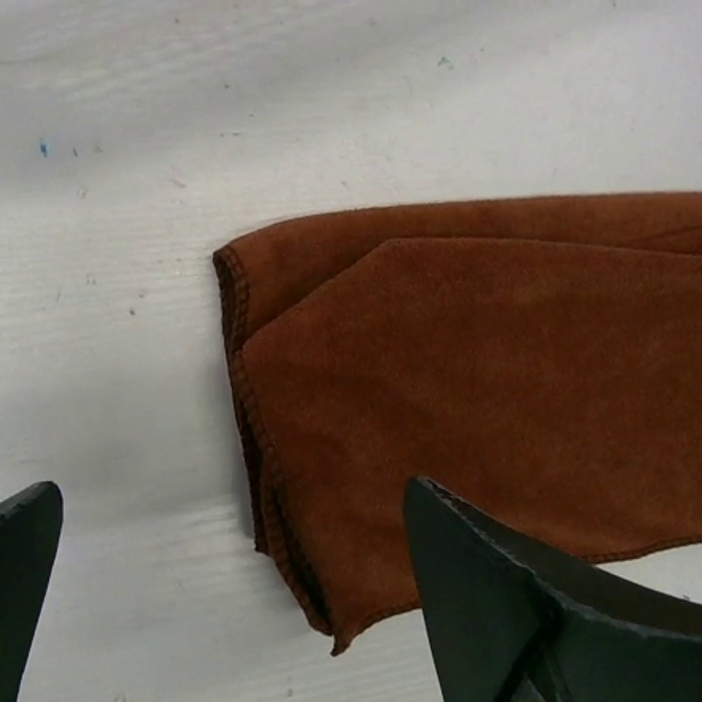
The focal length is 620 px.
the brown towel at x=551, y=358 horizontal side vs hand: Right
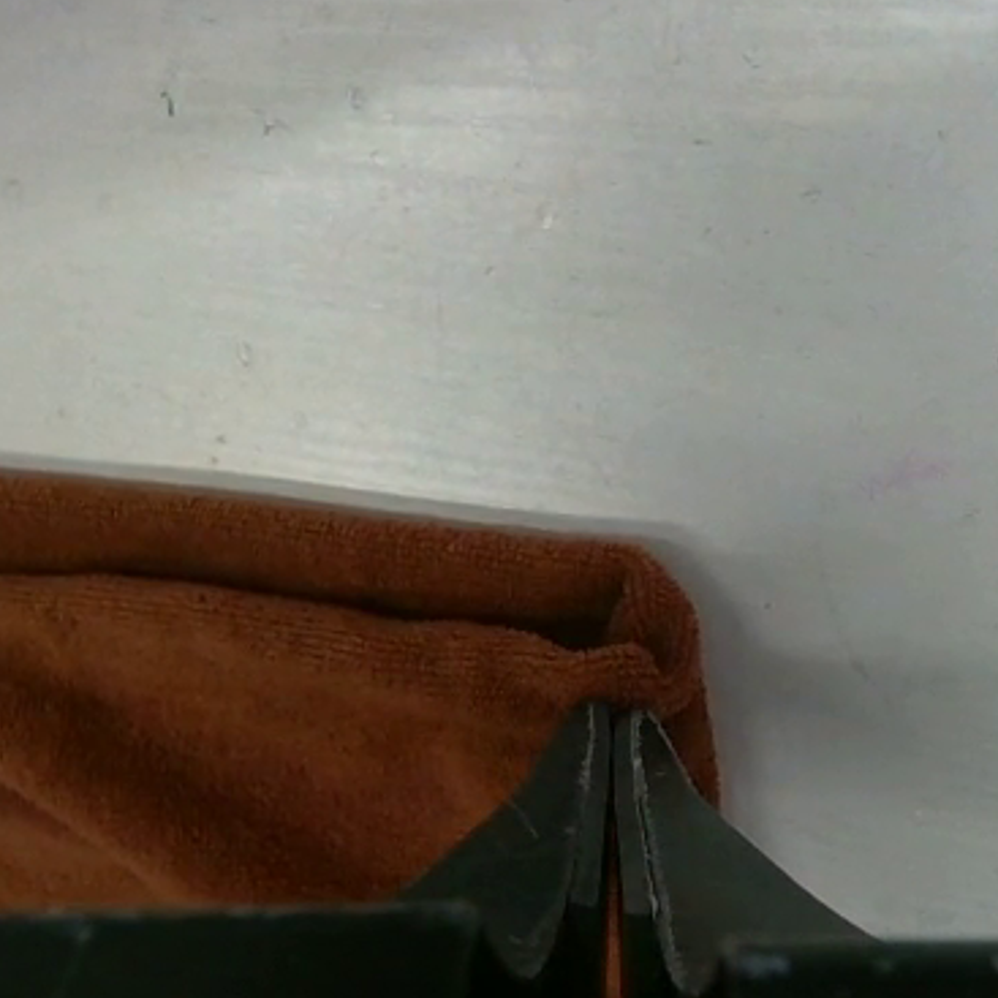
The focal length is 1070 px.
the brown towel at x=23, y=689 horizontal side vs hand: Left
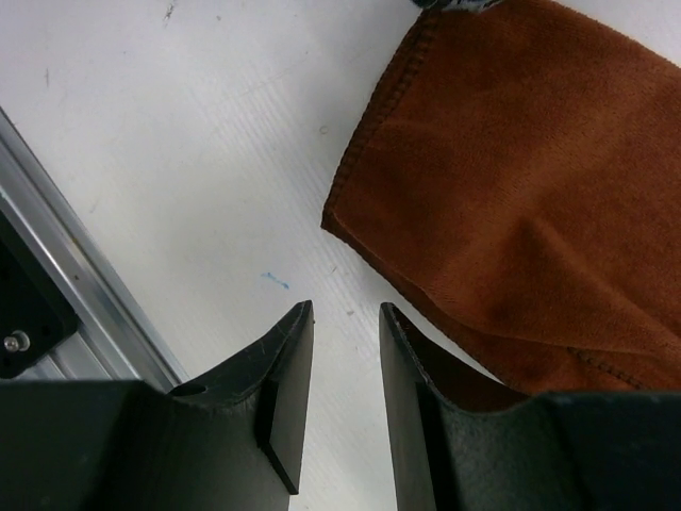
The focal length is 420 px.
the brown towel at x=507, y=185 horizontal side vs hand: Right
